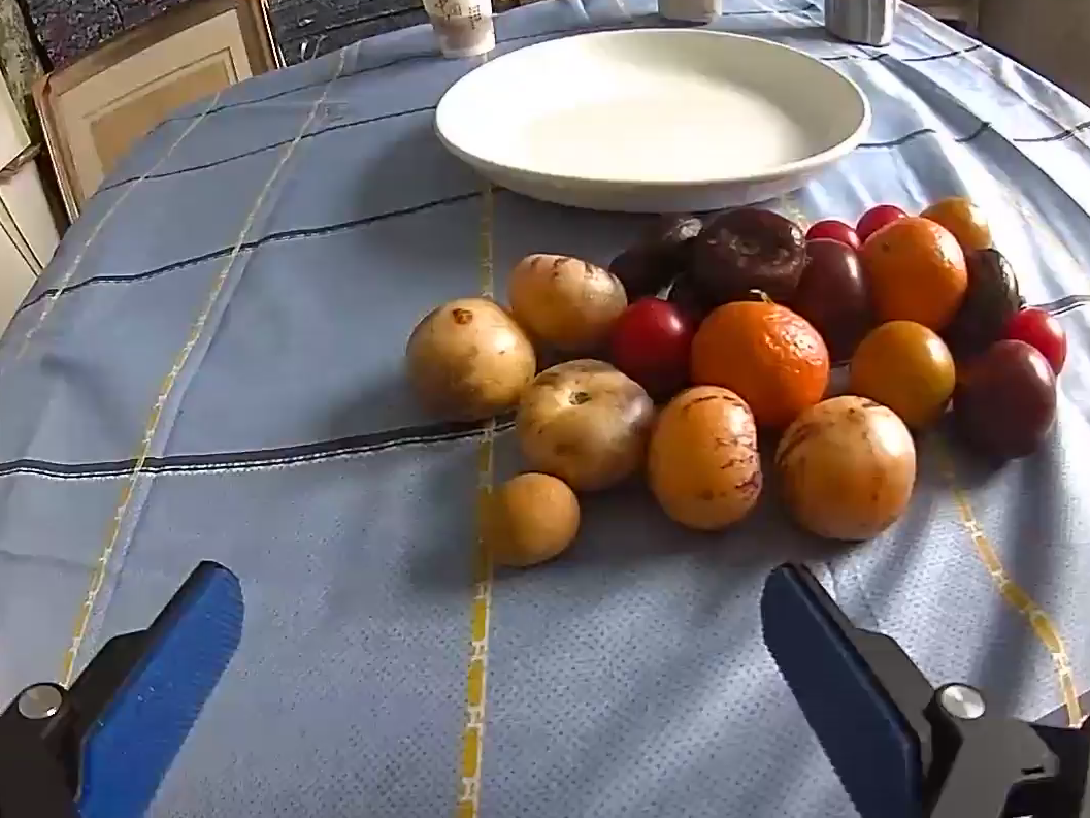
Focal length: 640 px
Q: Which side of the small red fruit seen at 1027,324, right or left in the camera view, faces away from the small tan fruit seen at 529,511?
A: right
Q: If the small red fruit seen at 1027,324 had to be moved to sit on the centre marker, should it go left or right?
A: left
Q: Which side of the image, right or left, is nearer to the maroon fruit seen at 1004,398?
A: right
Q: If the photo were rotated 180 degrees, would the maroon fruit seen at 1004,398 be to the right or left of the small tan fruit seen at 529,511?
A: left
